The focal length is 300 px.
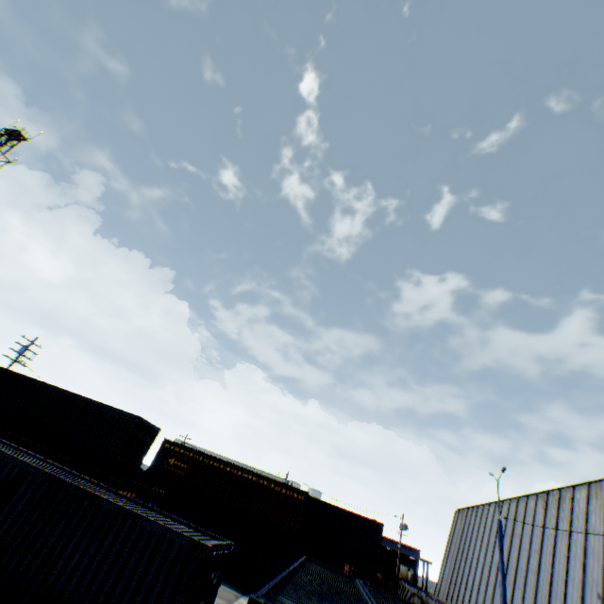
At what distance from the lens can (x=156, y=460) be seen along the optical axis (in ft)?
77.0

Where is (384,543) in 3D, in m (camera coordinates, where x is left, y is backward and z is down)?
(-14.10, -51.56, 41.17)

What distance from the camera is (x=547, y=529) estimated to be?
20.1 m

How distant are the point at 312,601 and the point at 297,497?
1634 centimetres

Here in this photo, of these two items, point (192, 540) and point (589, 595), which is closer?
point (192, 540)

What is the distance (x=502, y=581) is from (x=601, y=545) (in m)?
5.47

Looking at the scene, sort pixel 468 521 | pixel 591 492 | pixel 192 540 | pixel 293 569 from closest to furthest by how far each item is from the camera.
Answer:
pixel 192 540 → pixel 293 569 → pixel 591 492 → pixel 468 521

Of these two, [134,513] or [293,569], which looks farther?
[293,569]

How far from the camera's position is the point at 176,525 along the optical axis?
939cm

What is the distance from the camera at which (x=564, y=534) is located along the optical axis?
18.4 metres

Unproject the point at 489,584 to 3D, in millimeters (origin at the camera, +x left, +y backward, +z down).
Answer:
(-14849, -23938, 22404)

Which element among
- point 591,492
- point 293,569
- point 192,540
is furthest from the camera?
point 591,492

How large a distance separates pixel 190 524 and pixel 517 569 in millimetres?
24973

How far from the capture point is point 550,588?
17.7 meters

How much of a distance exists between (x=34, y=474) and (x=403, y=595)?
30.1m

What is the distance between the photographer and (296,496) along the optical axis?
70.1 ft

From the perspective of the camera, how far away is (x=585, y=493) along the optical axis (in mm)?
18031

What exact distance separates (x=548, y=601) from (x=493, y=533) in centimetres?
1013

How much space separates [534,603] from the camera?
18.4m

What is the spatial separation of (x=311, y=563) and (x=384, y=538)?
55.6m

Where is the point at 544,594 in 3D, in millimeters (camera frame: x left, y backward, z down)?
(-14453, -18031, 17440)

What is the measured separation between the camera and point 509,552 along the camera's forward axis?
2312 cm

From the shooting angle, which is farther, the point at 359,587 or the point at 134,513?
the point at 359,587
